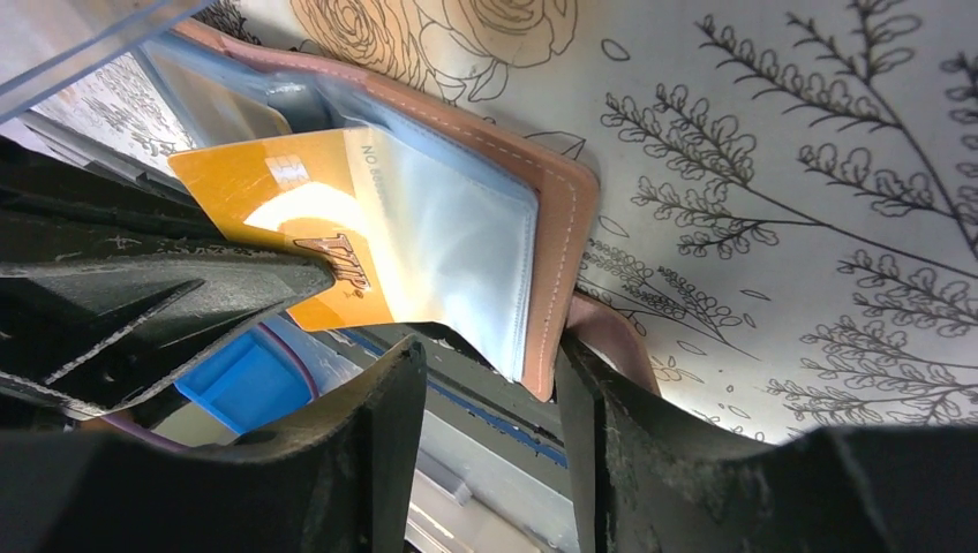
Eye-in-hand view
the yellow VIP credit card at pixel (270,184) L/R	Left.
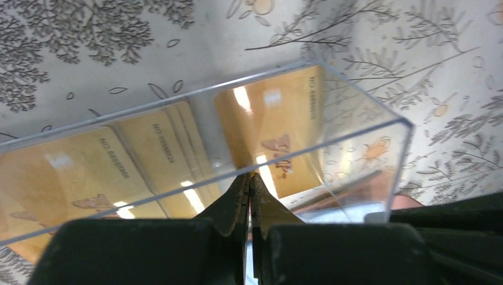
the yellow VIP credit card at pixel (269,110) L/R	Right.
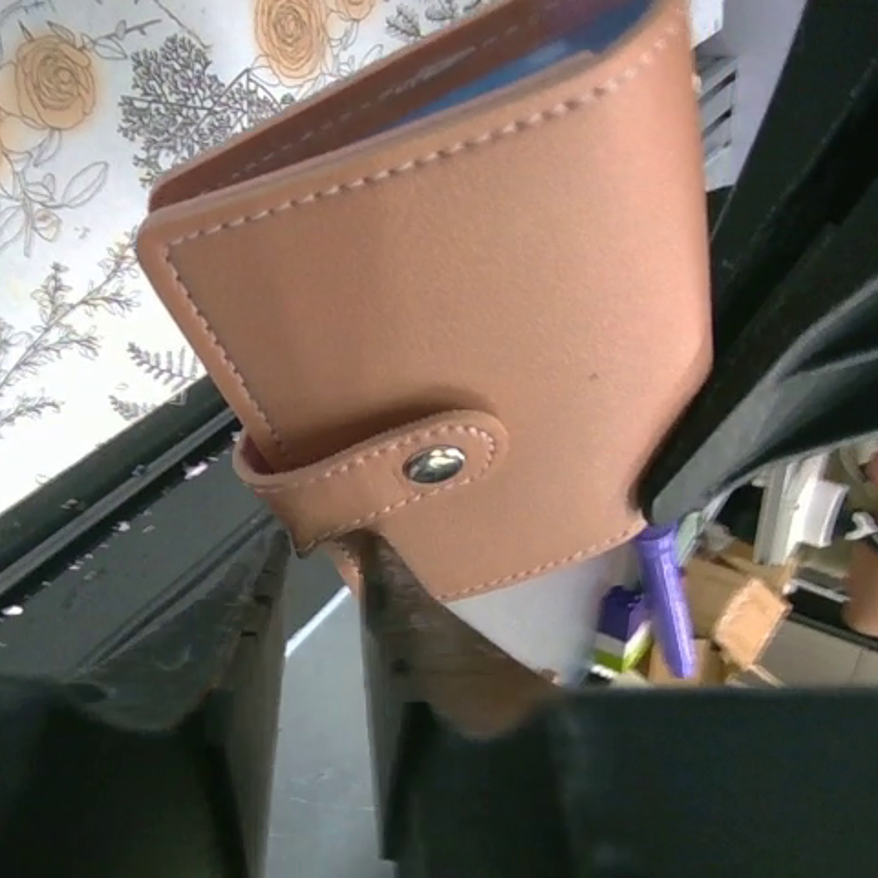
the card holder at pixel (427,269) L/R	Right.
